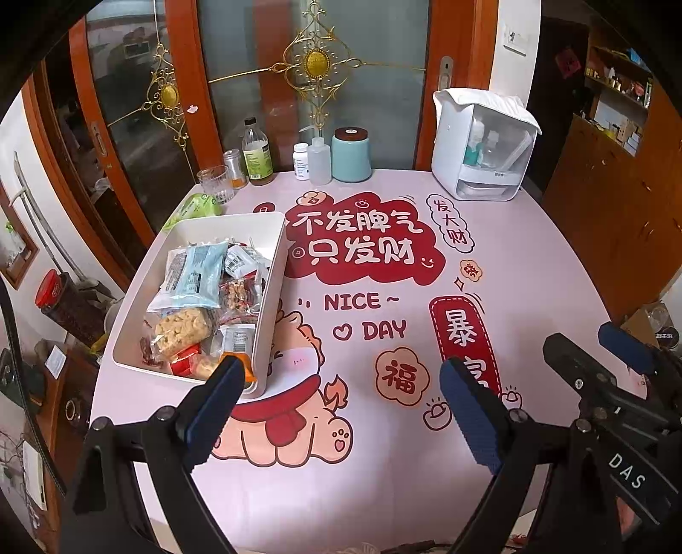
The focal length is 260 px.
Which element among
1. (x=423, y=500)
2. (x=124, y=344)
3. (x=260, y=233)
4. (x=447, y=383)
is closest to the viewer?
(x=447, y=383)

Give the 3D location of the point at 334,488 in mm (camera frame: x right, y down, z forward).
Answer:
(-6, 252, 263)

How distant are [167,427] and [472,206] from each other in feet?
2.423

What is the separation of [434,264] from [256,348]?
0.365 meters

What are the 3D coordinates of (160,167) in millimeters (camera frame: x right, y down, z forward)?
(-638, -433, 699)

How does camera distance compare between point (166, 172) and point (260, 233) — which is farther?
point (166, 172)

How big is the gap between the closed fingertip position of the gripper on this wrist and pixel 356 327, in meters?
0.280

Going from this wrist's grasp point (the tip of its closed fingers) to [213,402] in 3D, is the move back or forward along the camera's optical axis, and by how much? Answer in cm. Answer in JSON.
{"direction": "back", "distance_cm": 5.1}

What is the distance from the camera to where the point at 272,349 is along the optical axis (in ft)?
1.264

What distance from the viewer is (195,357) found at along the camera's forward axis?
1.039 ft

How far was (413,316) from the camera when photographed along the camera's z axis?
417 mm

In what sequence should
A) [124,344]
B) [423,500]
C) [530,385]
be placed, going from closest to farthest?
[423,500]
[124,344]
[530,385]

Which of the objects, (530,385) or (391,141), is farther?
(391,141)

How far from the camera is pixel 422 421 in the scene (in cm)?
31.5

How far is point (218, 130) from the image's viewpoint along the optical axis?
61.5cm

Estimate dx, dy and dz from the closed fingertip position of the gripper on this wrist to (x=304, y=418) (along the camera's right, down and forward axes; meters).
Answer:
(-0.046, 0.139, 0.191)

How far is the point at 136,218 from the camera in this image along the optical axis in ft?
2.733

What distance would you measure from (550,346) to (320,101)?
2.427 feet

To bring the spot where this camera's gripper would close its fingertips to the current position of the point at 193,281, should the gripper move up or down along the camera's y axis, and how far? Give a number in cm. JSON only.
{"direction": "up", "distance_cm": 4.7}

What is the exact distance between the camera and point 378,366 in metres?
0.368

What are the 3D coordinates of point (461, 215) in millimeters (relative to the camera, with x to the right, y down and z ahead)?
(306, -184, 588)

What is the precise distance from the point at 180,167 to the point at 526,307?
107.0 centimetres

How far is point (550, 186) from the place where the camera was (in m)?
1.567

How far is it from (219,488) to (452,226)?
67.2cm

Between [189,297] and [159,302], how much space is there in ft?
0.193

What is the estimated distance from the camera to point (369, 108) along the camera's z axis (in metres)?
0.606

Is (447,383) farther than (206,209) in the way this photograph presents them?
No
